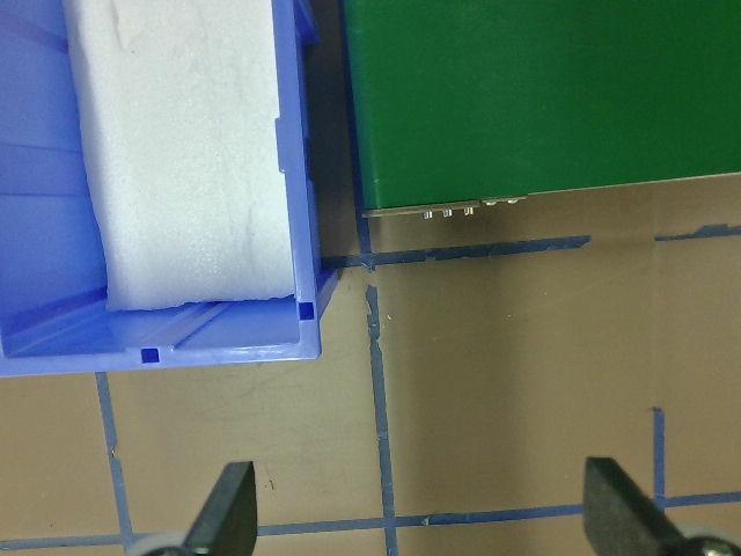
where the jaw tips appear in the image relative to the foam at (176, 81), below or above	below
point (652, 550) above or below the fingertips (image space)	below
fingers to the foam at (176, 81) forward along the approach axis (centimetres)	25.6
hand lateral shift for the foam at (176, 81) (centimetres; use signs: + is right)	-16.0
